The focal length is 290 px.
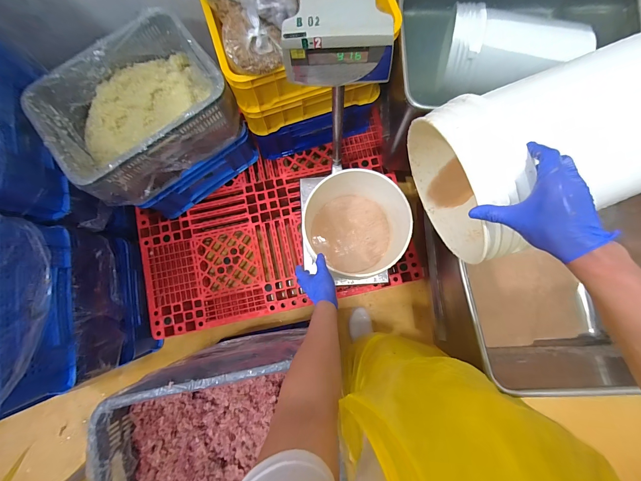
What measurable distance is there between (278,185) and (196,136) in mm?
450

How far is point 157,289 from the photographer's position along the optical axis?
3.993 ft

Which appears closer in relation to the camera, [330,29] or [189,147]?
[330,29]

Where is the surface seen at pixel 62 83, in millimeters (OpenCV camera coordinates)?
(-765, -466, 836)

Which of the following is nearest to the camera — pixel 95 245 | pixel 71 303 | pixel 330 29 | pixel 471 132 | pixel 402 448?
pixel 402 448

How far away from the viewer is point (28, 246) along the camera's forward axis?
0.760 m

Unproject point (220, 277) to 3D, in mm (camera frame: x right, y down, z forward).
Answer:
(-446, 162, 1276)

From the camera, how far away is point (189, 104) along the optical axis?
0.927m

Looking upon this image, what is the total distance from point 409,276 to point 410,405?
0.941m

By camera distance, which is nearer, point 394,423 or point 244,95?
point 394,423

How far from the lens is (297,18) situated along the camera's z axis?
517mm

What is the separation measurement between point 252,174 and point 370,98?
0.597m

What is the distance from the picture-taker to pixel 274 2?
0.657 m

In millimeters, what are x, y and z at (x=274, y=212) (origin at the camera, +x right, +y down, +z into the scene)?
(-207, -128, 1280)

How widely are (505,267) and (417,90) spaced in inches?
30.64

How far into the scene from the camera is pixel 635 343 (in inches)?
11.75

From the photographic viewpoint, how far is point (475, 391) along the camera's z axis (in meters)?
0.411

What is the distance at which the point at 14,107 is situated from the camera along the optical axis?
2.612ft

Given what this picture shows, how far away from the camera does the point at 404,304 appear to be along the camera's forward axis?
135.3 centimetres

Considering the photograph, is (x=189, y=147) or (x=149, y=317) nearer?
(x=189, y=147)

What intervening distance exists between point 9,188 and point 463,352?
1.306 meters

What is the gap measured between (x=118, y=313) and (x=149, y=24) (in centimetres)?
95.7

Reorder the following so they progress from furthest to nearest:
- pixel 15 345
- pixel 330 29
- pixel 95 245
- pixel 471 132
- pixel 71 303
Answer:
pixel 95 245 → pixel 71 303 → pixel 15 345 → pixel 330 29 → pixel 471 132
